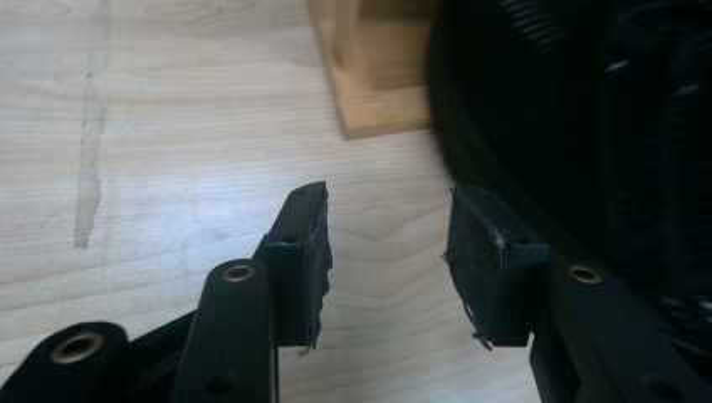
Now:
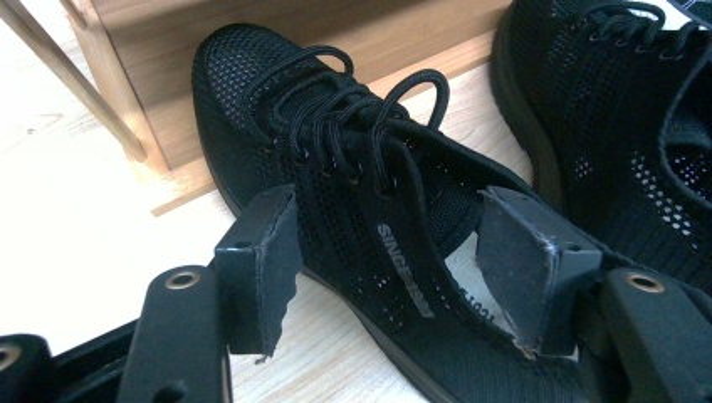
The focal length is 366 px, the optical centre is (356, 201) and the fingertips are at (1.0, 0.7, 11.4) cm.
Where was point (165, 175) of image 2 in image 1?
[369, 94]
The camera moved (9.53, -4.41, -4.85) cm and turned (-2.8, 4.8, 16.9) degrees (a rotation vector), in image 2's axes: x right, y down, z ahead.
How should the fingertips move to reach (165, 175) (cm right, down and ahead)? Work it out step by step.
In image 1: (369, 94)
Lens distortion: small
Without the rotation = (369, 94) rotated by (2.8, -4.8, -16.9) degrees = (304, 79)
Disparity in x = 304 - 165 = 139 px
Pixels from centre = 304 - 356 = -52 px
Depth = (focal length * move right - pixels from centre * move ahead) / disparity = (366 * 9.53 - (-52) * (-4.85)) / 139 = (3487.98 - 252.2) / 139 = 3235.78 / 139 = 23.3 cm
Right of the camera = (x - centre x) * depth / focal length = (165 - 356) * 23.3 / 366 = -12.2 cm
Down from the camera = (y - centre y) * depth / focal length = (175 - 201) * 23.3 / 366 = -1.7 cm
From the fingertips = (right, down, depth) - fingertips = (-12.2, -1.7, 23.3) - (1.0, 0.7, 11.4) = (-13.2, -2.4, 11.9) cm
Would closing now pinch that exact spot? no
